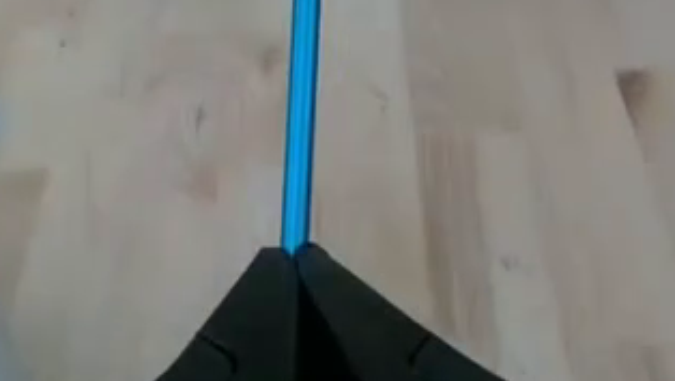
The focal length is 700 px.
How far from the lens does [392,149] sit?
33.6 cm

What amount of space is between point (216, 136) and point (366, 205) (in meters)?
0.087

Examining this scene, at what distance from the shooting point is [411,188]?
32.4cm

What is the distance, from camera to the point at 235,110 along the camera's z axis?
0.358 m

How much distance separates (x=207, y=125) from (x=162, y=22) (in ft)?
0.290

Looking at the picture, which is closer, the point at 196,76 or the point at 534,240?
the point at 534,240

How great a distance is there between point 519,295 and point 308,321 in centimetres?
22.1

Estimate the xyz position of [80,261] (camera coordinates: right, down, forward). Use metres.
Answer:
(-0.122, 0.034, 0.317)

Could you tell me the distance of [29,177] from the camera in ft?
1.133

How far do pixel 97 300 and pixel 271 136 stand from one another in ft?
0.378

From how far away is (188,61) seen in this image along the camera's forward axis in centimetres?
38.1

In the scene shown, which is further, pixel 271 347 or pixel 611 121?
pixel 611 121

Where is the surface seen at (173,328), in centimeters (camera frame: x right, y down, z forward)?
(-7.1, 5.9, 29.6)

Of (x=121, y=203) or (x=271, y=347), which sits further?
(x=121, y=203)

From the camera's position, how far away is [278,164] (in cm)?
33.8

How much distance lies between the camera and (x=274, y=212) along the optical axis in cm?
32.3

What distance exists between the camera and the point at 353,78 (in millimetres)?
362

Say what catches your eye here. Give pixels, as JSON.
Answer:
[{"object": "brush", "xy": [299, 37]}]
